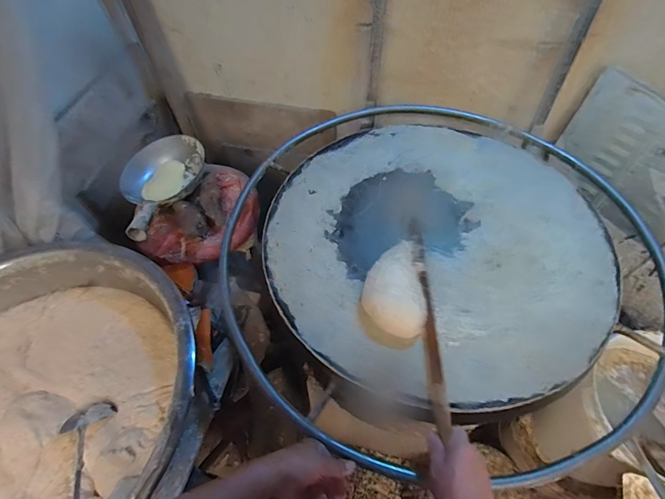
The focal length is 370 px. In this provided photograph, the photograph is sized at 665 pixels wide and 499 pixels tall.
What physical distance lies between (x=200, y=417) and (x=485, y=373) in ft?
1.787

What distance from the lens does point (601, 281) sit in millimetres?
628

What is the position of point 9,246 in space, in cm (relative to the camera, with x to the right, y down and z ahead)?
(-71.0, -0.7, 80.9)

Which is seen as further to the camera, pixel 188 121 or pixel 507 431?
pixel 188 121

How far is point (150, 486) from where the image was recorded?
0.522 m

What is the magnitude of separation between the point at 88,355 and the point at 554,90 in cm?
117.9

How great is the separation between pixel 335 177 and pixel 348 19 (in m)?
0.455

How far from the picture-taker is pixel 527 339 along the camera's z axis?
1.895 ft

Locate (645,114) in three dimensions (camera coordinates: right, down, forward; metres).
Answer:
(0.689, -0.296, 0.809)

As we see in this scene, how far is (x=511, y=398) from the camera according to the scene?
53.2 cm

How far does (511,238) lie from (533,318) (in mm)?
157

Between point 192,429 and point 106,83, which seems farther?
point 106,83

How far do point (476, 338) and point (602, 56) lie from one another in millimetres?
744

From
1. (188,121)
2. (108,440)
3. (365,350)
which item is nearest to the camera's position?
(365,350)

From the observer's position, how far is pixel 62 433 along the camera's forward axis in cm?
64.7

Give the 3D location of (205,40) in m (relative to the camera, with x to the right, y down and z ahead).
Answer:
(-0.367, -0.604, 1.063)

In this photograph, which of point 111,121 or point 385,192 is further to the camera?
point 111,121

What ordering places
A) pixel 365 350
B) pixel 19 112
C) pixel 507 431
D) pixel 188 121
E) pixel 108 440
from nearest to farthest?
pixel 365 350 → pixel 108 440 → pixel 19 112 → pixel 507 431 → pixel 188 121

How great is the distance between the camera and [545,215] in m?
0.708

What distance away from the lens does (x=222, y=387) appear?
0.764 meters

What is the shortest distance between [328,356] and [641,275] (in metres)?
0.860

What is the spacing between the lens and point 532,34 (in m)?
0.849

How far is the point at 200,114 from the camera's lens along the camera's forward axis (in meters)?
1.228
